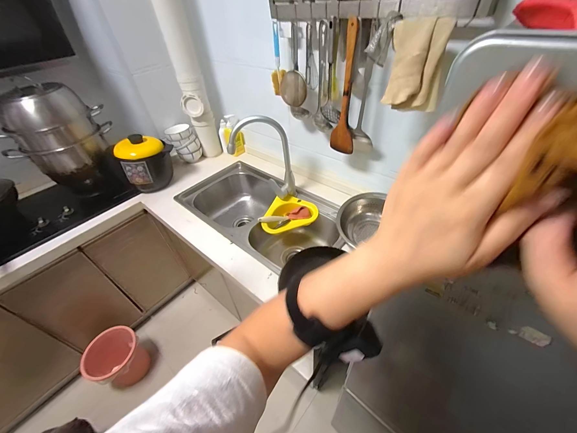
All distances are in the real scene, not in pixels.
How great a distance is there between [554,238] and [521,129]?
0.227 feet

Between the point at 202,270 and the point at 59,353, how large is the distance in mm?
783

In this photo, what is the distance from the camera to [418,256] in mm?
187

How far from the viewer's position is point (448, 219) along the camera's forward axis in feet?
0.555

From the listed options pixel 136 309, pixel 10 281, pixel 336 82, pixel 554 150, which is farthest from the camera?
pixel 136 309

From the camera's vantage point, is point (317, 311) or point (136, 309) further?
point (136, 309)

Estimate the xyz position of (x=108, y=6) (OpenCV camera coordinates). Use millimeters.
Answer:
(-681, -793, 929)

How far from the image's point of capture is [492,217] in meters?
0.163

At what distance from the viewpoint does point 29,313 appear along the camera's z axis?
3.379 feet

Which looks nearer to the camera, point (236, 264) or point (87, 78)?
point (236, 264)

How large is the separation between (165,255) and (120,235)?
305mm

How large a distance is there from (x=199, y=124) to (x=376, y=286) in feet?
4.137

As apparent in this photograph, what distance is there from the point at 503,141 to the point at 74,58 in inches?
62.60

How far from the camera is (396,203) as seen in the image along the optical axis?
201mm

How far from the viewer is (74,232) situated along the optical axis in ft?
3.347

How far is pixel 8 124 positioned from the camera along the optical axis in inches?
35.13

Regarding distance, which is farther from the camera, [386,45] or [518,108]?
[386,45]

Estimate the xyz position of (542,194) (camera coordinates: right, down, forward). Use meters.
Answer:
(0.150, -0.013, 0.145)

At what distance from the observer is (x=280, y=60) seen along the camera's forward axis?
0.851 m

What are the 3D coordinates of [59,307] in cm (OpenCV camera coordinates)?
(-105.1, 41.9, 113.1)

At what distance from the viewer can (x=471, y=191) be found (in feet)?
0.533

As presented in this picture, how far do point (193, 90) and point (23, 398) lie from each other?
163.4cm

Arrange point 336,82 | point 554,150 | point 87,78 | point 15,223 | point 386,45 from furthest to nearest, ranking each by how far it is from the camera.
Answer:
point 87,78 > point 15,223 > point 336,82 > point 386,45 > point 554,150
